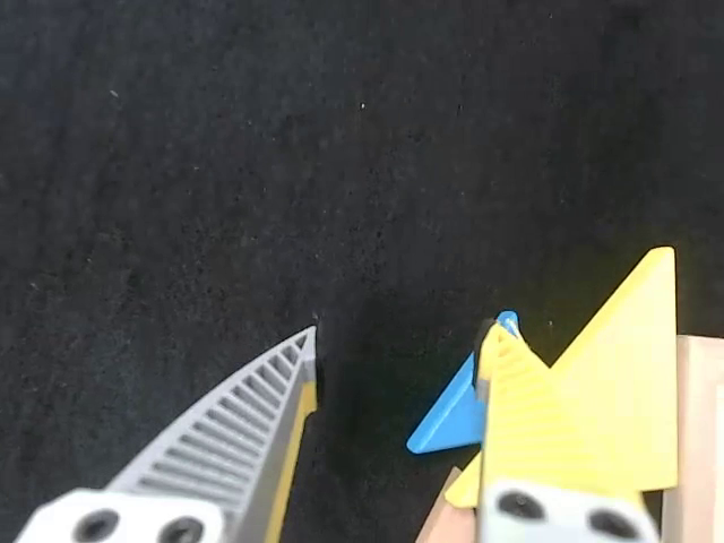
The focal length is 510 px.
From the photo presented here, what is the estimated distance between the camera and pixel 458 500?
0.447 feet

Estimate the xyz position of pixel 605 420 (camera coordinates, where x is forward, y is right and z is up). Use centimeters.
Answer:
(13.8, 6.8, -4.1)

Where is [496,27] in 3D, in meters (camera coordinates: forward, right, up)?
(0.153, 0.043, 0.070)

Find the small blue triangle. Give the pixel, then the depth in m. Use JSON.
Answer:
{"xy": [458, 413], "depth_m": 0.136}

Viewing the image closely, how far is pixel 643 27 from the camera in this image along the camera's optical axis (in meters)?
0.157

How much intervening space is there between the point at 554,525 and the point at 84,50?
0.517 feet

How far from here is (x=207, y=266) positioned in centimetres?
14.1

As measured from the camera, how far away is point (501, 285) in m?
0.147

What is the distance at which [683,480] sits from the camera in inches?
5.74

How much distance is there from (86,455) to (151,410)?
0.065ft

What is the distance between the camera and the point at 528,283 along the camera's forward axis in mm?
148

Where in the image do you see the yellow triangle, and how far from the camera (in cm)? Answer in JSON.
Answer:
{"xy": [617, 373], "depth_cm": 13.8}

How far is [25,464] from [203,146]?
9.6 centimetres

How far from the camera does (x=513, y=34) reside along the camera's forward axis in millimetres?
153

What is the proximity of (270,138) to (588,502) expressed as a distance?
11.5cm

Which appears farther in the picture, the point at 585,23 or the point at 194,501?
the point at 585,23

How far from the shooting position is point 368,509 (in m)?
0.140

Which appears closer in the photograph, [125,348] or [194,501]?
[194,501]
